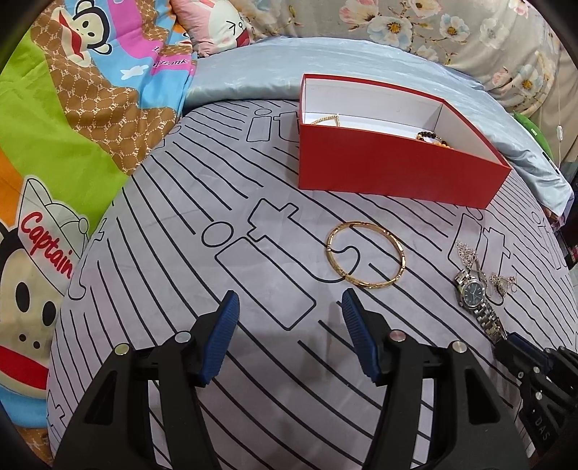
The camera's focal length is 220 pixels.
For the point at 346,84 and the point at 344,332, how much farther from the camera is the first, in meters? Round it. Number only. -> 0.13
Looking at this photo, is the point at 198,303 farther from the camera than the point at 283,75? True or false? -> false
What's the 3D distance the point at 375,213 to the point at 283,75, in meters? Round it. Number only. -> 0.32
